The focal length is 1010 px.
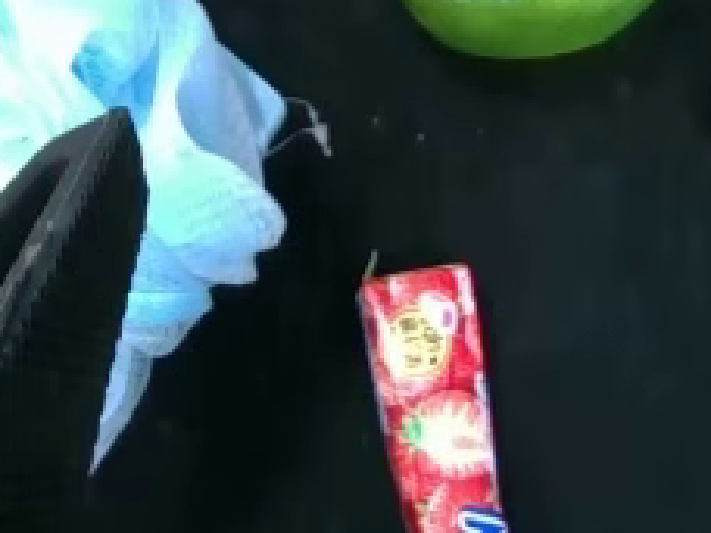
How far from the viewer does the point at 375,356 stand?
0.867 ft

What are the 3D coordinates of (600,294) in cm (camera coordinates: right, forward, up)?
(7.0, 28.5, -0.8)

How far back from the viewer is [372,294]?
26.6 centimetres

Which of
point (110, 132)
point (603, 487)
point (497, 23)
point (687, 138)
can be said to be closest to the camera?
point (110, 132)

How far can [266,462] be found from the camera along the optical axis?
268mm

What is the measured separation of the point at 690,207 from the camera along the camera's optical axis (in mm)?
293

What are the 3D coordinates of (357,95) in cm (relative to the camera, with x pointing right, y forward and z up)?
(0.1, 28.7, 4.9)

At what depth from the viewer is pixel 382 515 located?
0.27 m

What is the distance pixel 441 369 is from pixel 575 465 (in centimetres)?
4.9

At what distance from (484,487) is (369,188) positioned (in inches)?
3.40

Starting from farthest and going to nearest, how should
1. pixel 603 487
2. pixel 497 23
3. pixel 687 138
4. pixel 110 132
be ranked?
pixel 687 138, pixel 603 487, pixel 497 23, pixel 110 132

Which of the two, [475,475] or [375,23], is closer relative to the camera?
[475,475]

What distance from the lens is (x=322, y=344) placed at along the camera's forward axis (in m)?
0.28

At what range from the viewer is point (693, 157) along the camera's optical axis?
29.6 cm

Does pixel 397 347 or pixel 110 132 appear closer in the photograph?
pixel 110 132

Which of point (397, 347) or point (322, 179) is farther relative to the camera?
point (322, 179)

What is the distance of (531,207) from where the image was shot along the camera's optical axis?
11.29 inches

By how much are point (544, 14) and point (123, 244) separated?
0.532 ft

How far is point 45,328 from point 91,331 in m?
0.01

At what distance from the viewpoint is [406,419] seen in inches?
10.19

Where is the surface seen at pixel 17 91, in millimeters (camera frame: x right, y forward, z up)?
(-57, 173, 30)

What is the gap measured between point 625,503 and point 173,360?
12.7 centimetres

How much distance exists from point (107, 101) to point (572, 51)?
0.14m
